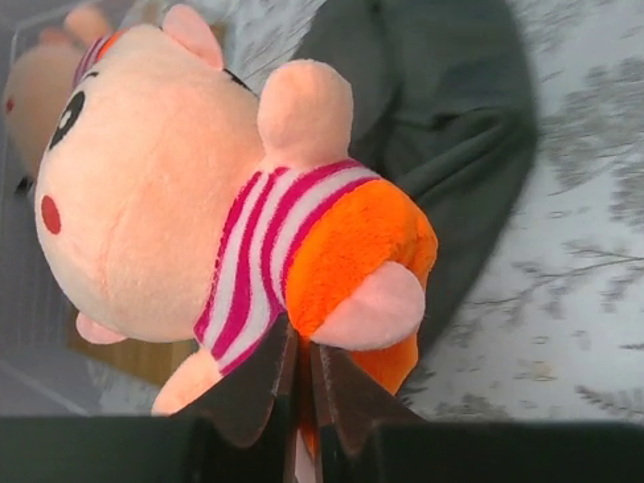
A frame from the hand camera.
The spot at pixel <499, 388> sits 10.5 inches from the camera.
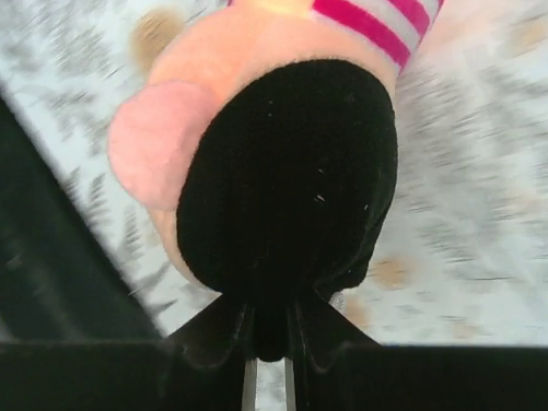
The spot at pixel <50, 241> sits 12.2 inches from the camera.
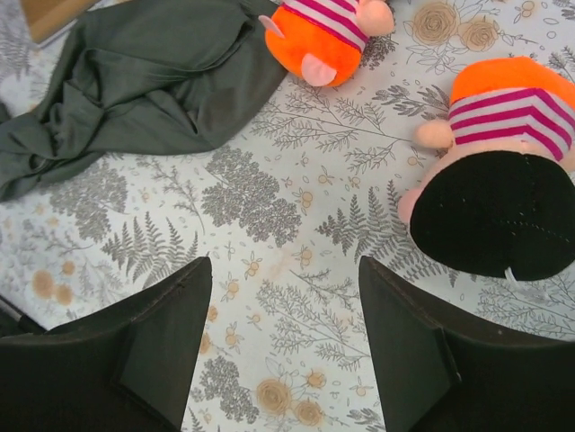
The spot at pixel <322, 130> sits 14.1 inches from the camera.
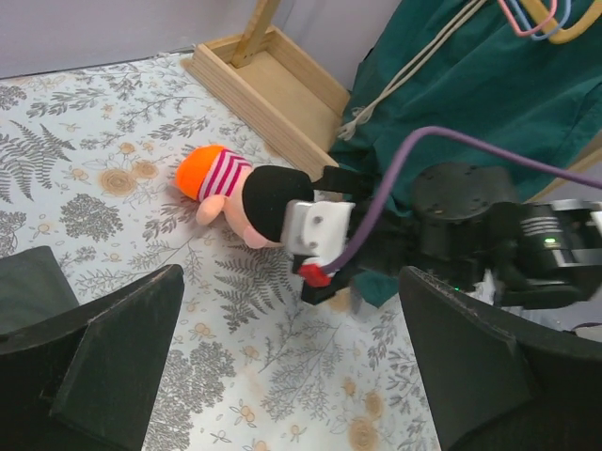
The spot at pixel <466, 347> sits 3.7 inches from the camera.
